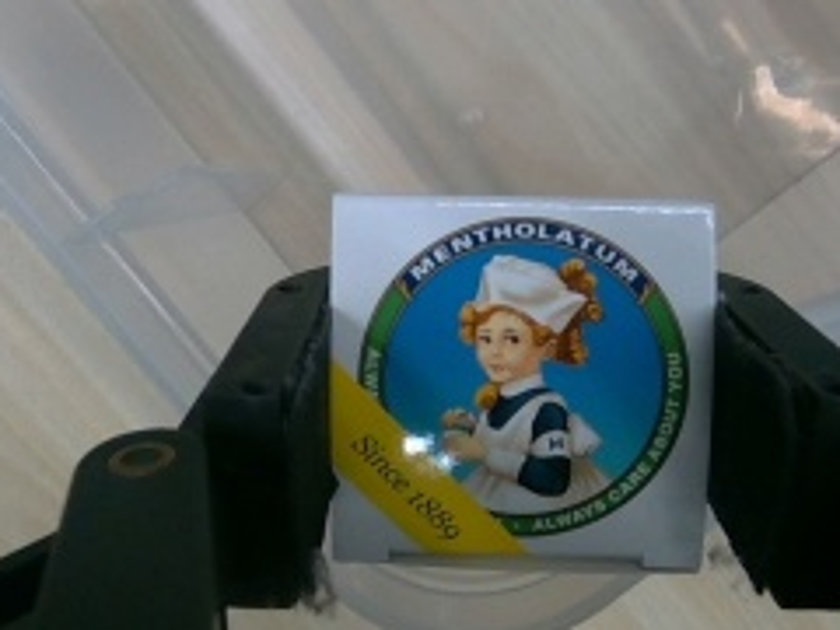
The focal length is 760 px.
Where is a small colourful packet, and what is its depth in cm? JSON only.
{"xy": [523, 327], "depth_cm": 8.8}
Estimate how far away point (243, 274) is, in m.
0.220
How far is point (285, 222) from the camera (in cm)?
21.9
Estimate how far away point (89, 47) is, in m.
0.211
